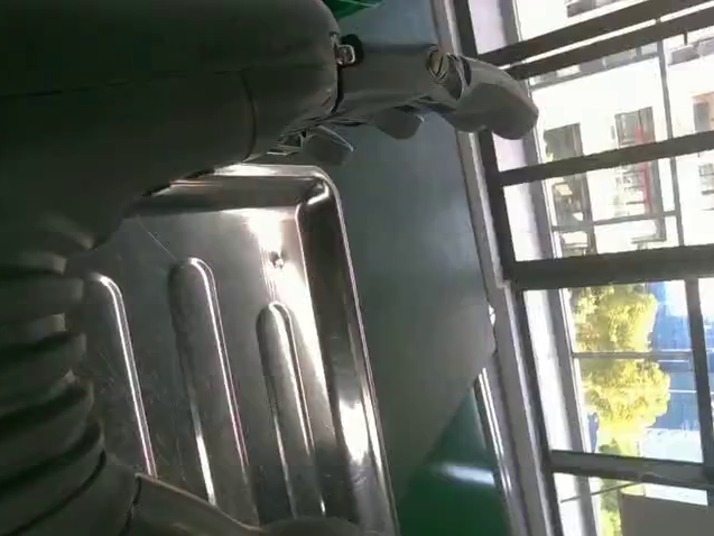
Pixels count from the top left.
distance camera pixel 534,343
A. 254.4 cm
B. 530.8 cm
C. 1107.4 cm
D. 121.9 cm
A
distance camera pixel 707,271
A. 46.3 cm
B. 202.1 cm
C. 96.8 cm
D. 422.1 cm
B
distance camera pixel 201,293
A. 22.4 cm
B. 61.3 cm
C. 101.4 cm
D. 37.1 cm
A
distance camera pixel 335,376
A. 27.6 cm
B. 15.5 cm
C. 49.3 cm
A
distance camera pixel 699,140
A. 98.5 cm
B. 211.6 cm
B
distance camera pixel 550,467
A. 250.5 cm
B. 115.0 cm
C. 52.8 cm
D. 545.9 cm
A
